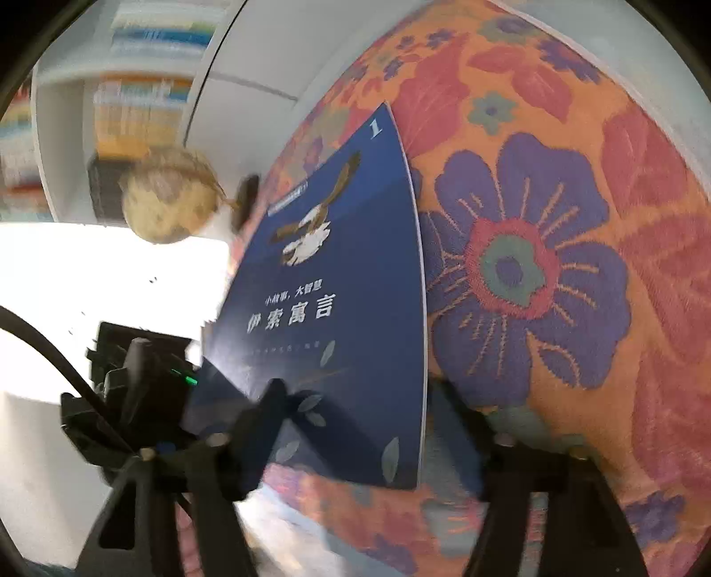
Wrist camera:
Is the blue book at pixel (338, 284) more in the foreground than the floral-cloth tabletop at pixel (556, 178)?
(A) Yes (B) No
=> (B) No
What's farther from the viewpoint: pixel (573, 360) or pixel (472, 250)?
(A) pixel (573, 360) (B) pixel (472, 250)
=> (B) pixel (472, 250)
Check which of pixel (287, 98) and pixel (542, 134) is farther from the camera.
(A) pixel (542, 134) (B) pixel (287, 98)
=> (B) pixel (287, 98)
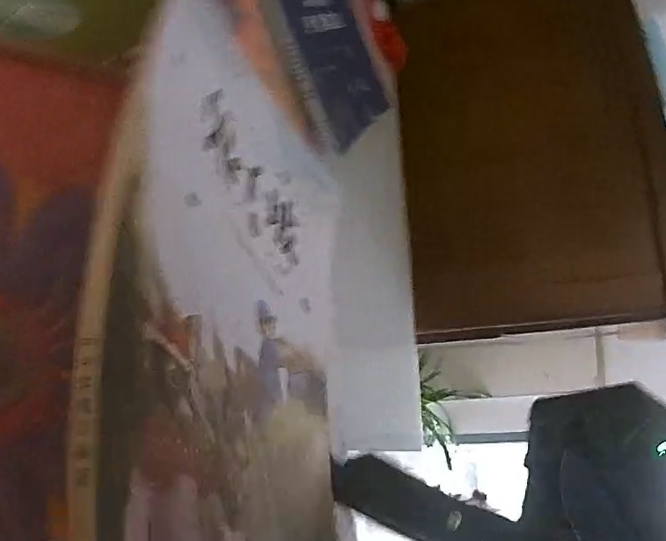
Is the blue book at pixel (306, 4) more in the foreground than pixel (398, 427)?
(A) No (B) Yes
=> (B) Yes
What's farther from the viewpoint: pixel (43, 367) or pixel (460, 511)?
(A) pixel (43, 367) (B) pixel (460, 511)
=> (B) pixel (460, 511)
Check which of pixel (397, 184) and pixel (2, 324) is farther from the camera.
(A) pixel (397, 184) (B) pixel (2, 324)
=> (A) pixel (397, 184)
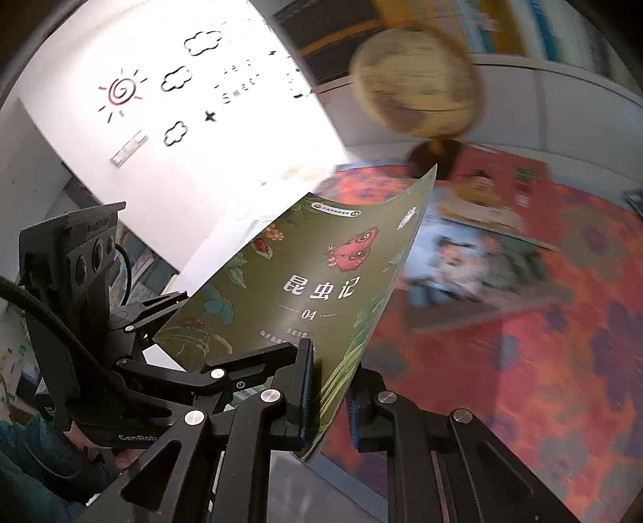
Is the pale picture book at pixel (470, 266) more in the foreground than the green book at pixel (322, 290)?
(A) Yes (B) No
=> (B) No
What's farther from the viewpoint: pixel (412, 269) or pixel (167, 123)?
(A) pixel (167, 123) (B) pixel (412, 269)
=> (A) pixel (167, 123)
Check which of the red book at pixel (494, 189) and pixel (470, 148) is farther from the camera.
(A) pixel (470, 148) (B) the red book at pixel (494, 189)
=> (A) pixel (470, 148)
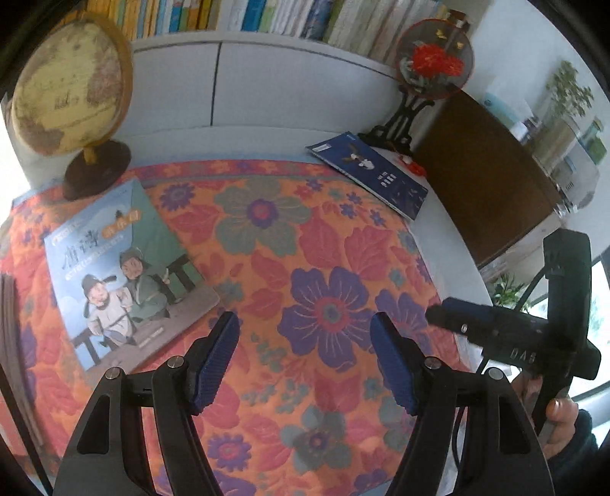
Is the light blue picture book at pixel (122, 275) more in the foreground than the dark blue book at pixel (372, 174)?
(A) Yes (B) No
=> (A) Yes
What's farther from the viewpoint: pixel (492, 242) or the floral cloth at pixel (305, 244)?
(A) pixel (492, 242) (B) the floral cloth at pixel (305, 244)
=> (A) pixel (492, 242)
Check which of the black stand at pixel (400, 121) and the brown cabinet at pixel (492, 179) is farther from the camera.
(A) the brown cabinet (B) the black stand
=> (B) the black stand
